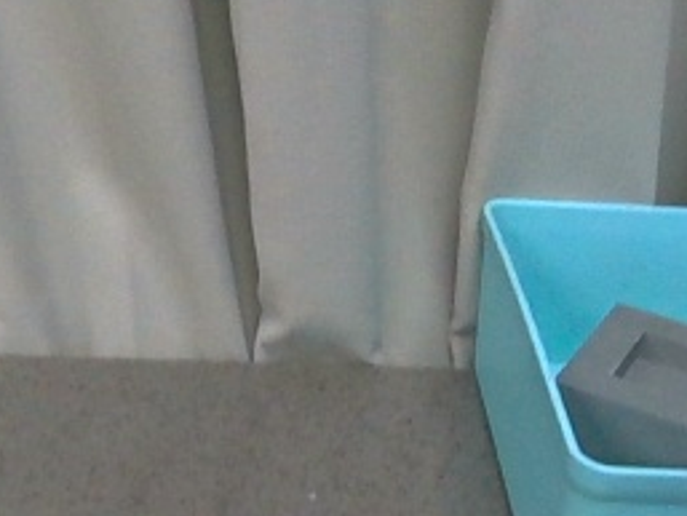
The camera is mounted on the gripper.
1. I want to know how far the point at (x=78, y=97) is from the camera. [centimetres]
56.7 centimetres.
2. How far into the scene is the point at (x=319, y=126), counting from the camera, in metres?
0.555 metres.
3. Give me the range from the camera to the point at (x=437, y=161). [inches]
23.8 inches.
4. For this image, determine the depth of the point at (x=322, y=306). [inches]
23.9 inches.
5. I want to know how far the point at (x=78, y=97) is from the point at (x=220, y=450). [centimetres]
20.0 centimetres.
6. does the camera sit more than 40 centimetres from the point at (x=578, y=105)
Yep.
